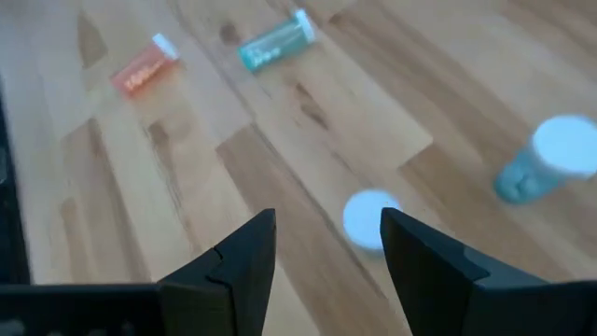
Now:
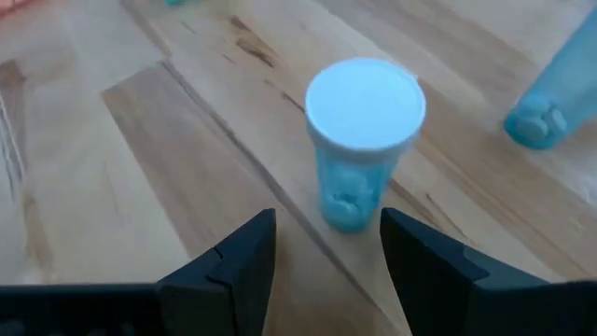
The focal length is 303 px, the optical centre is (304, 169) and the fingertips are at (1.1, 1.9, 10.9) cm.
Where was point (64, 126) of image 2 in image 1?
[197, 173]
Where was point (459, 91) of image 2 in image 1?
[463, 152]
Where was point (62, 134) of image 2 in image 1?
[197, 180]
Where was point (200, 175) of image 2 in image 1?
[282, 212]
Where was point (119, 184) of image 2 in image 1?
[235, 216]
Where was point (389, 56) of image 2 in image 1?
[413, 121]
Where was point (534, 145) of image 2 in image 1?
[513, 200]
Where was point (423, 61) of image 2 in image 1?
[439, 124]
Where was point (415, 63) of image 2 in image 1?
[432, 126]
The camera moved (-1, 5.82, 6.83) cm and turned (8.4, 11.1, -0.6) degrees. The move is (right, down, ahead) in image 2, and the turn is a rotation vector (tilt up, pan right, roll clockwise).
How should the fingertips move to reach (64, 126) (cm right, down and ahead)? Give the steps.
Match in image 1: (197, 173)
Lens distortion: small
With the camera's turn undone = (197, 173) rotated by (-8.4, -11.1, 0.6) degrees = (123, 219)
Shift in y = 219 - 126 = 93 px
Pixels from centre = 219 - 169 = 50 px
Depth = (focal length × move down - pixels from centre × move ahead) / shift = (303 × 5.82 - 50 × 6.83) / 93 = (1763.46 - 341.5) / 93 = 1421.96 / 93 = 15.3 cm
Right of the camera ≈ -12.3 cm
Down from the camera ≈ -2.2 cm
Offset = (right, down, depth) - fingertips = (-12.3, -2.2, 15.3) - (1.1, 1.9, 10.9) = (-13.4, -4.1, 4.4) cm
Between the fingers? no
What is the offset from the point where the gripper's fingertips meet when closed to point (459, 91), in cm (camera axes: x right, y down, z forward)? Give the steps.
Match in image 1: (463, 152)
Lens distortion: small
With the camera's turn undone = (463, 152) rotated by (-8.4, -11.1, 0.6) degrees = (394, 198)
Shift in y = 198 - 91 = 107 px
Pixels from centre = 198 - 169 = 29 px
Depth = (focal length × move down - pixels from centre × move ahead) / shift = (303 × 5.82 - 29 × 6.83) / 107 = (1763.46 - 198.07) / 107 = 1565.39 / 107 = 14.6 cm
Right of the camera = (x - centre x) × depth / focal length = (459 - 304) × 14.6 / 303 = 7.5 cm
Down from the camera = (y - centre y) × depth / focal length = (91 - 169) × 14.6 / 303 = -3.8 cm
Offset = (right, down, depth) - fingertips = (7.5, -3.8, 14.6) - (1.1, 1.9, 10.9) = (6.4, -5.7, 3.7) cm
Between the fingers? no
